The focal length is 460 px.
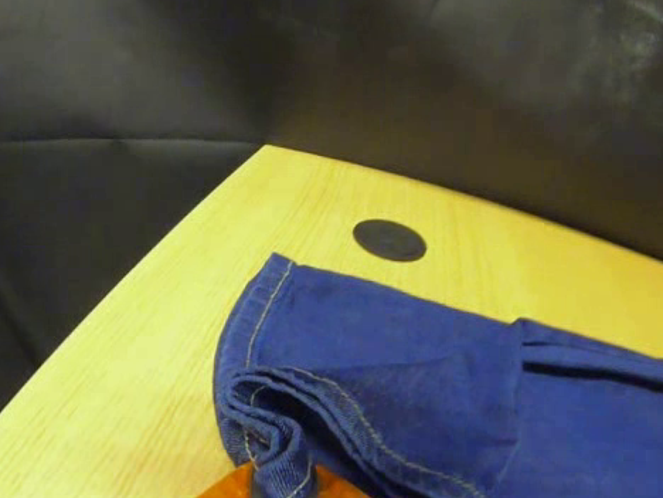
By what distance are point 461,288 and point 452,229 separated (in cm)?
8.5

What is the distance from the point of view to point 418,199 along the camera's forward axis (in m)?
0.396

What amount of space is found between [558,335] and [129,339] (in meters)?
0.237

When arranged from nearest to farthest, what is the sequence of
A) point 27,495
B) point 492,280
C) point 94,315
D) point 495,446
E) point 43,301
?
point 27,495 < point 495,446 < point 94,315 < point 492,280 < point 43,301

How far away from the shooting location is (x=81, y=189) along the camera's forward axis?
417 mm

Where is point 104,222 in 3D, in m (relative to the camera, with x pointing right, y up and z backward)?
(-0.238, 0.036, -0.435)

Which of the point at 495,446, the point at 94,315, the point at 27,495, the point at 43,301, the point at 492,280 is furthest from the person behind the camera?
the point at 43,301

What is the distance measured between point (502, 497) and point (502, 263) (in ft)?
0.745

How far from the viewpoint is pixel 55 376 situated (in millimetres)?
167

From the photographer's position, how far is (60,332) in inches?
19.39

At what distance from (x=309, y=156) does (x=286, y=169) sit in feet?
0.123

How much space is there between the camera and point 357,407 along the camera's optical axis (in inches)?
6.67

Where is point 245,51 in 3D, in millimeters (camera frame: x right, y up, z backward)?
(-72, 200, -364)

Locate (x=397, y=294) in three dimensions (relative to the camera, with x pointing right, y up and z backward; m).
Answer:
(0.037, -0.029, -0.252)

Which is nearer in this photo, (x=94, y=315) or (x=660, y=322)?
(x=94, y=315)

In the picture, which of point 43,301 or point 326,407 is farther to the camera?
point 43,301

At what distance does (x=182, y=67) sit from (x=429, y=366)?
13.87 inches

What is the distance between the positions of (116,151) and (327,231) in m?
0.241

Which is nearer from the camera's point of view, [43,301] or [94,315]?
[94,315]

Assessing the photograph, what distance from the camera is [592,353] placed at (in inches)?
8.80

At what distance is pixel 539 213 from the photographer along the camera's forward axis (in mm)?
415

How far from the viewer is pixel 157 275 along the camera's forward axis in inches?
9.69

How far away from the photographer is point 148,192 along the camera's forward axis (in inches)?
16.74
